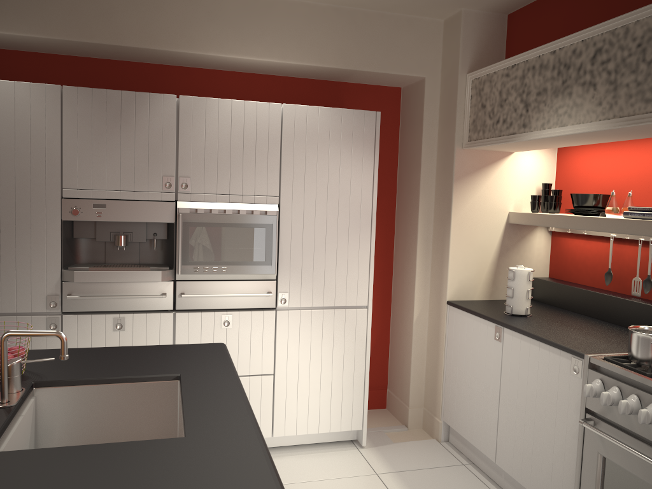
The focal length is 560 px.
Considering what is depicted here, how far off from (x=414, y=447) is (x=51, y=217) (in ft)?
9.04

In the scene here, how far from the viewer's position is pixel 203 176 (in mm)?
3395

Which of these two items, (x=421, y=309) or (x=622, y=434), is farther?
(x=421, y=309)

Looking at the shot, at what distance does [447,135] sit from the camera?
3974mm

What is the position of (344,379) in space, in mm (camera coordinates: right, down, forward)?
(125, 919, 3762)

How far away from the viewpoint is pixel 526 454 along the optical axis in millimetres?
3089

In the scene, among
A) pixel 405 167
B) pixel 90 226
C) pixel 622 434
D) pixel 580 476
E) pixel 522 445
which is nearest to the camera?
pixel 622 434

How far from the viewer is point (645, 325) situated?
3168mm

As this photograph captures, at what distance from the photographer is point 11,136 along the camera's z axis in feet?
10.1

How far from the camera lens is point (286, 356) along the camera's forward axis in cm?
364

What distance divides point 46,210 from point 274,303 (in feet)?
4.68

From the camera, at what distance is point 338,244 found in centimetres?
367

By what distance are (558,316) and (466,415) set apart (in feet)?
2.87

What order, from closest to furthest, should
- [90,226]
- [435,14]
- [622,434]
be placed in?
[622,434]
[90,226]
[435,14]

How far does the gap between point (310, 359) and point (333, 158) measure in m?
1.31

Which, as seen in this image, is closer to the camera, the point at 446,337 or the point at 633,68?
the point at 633,68

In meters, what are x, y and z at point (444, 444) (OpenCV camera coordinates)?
(0.83, 1.43, 3.97)

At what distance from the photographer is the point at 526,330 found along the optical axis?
10.2ft

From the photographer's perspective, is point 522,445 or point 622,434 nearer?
point 622,434

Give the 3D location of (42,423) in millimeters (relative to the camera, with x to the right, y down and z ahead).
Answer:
(-990, 637, 1970)

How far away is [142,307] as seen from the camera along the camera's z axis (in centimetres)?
337

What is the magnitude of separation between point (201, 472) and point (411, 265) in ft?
10.0

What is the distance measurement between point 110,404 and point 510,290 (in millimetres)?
2447
